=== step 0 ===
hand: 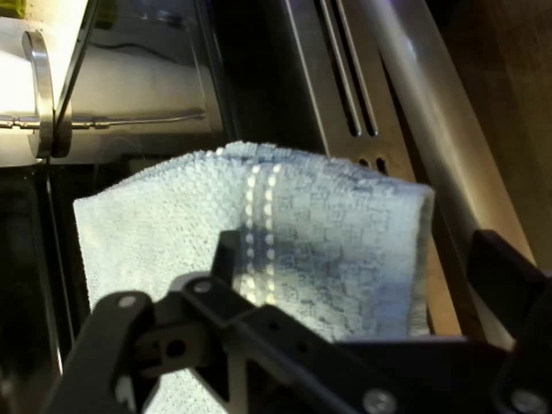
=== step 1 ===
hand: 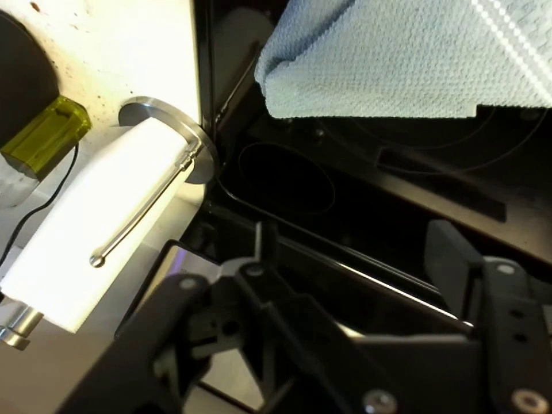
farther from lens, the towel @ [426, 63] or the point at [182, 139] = point at [182, 139]
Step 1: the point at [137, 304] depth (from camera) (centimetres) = 61.9
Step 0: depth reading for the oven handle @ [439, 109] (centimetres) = 18.4
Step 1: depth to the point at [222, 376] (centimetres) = 58.3
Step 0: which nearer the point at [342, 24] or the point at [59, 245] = point at [342, 24]
